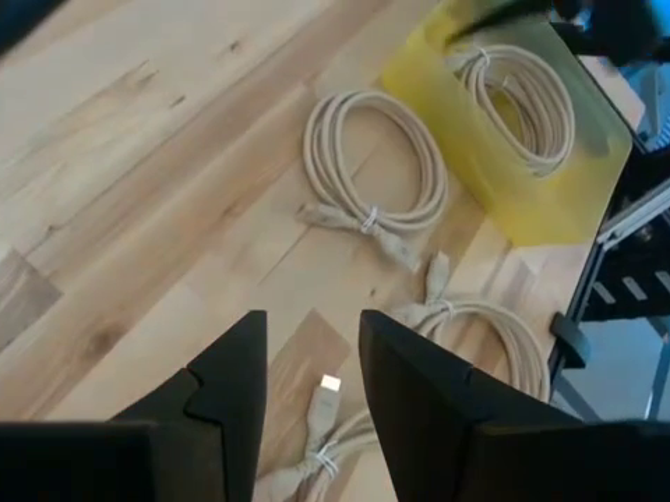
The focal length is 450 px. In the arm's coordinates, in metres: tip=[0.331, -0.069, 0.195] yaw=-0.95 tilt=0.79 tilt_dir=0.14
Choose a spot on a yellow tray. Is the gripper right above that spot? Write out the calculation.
Yellow tray: pixel (546, 209)
Spot straight below the gripper: (154, 381)
Offset right in the picture ≈ 0.337 m
Offset up in the picture ≈ 0.161 m
Picture right, in the arm's axes = (cos(yaw), sin(yaw)) = (cos(-0.95), sin(-0.95)) = (0.582, -0.813)
Picture up, in the arm's axes = (-sin(yaw), cos(yaw)) = (0.813, 0.582)
Move = offset right × picture right + offset up × picture up = 0.337 × (0.582, -0.813) + 0.161 × (0.813, 0.582) = (0.327, -0.180) m
Target = tip + move = (0.331, -0.069) + (0.327, -0.180) = (0.658, -0.249) m
Length of the move = √(0.327² + (-0.180)²) = 0.373 m
Lined up (within 0.02 m)? 0.373 ≥ 0.02, so no
